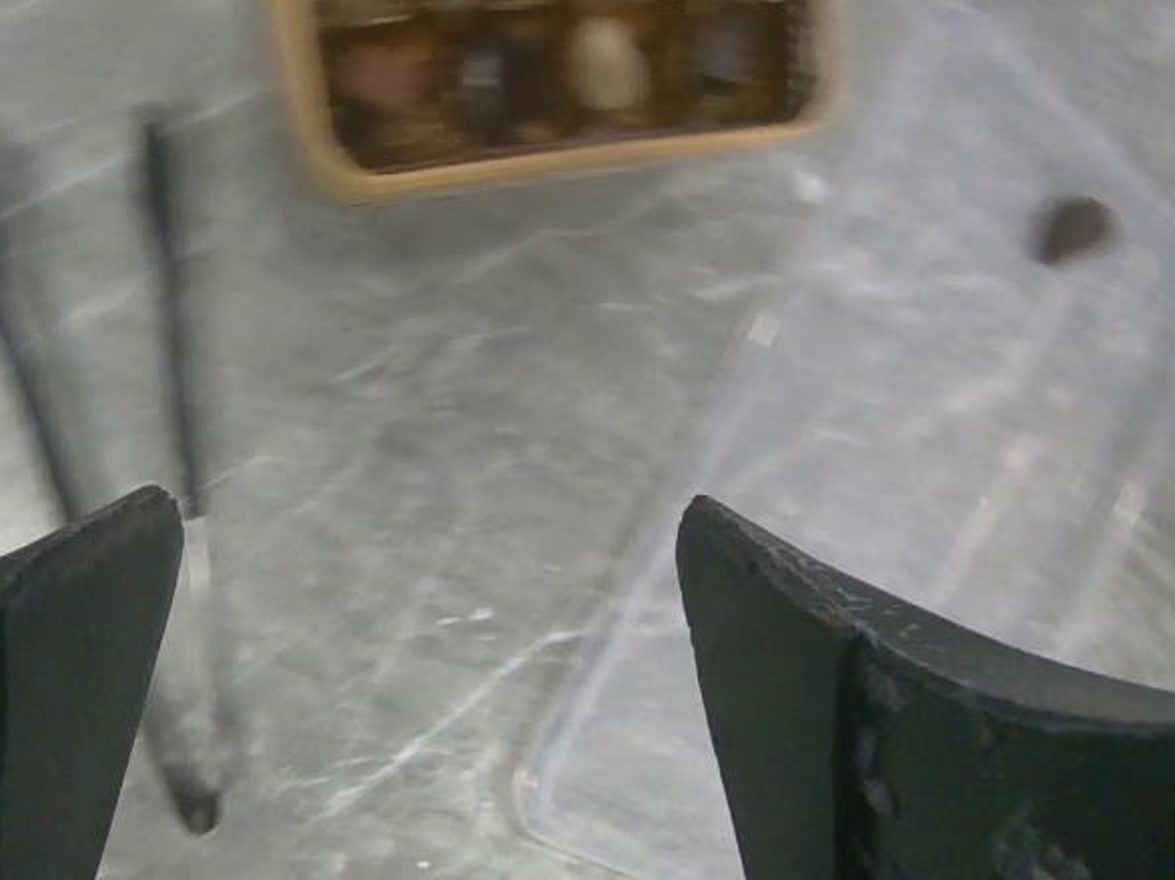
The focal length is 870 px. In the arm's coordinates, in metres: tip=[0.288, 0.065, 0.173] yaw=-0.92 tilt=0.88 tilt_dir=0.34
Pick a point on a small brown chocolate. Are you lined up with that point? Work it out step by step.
Small brown chocolate: pixel (1073, 233)
Spot straight below the gripper: (285, 424)
Error right in the picture ≈ 0.354 m
Error up in the picture ≈ 0.082 m
Picture right, in the arm's axes = (cos(yaw), sin(yaw)) = (cos(-0.92), sin(-0.92)) = (0.606, -0.796)
Picture up, in the arm's axes = (-sin(yaw), cos(yaw)) = (0.796, 0.606)
Move = error right * picture right + error up * picture up = 0.354 * (0.606, -0.796) + 0.082 * (0.796, 0.606) = (0.280, -0.232) m
Target = tip + move = (0.288, 0.065) + (0.280, -0.232) = (0.568, -0.167) m
Length of the move = sqrt(0.280^2 + (-0.232)^2) = 0.364 m
Lined up (within 0.02 m)? 0.364 >= 0.02, so no
